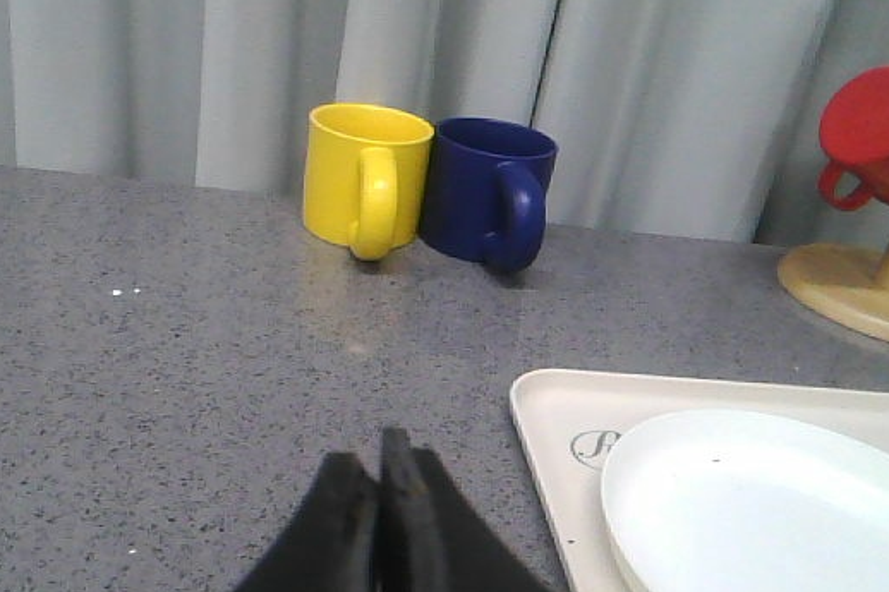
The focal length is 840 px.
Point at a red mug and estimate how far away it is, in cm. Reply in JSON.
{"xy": [872, 122], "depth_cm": 52.4}
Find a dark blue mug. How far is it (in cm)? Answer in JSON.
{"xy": [489, 169], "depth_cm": 56.5}
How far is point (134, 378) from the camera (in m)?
0.426
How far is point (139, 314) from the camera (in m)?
0.481
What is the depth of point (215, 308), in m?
0.498
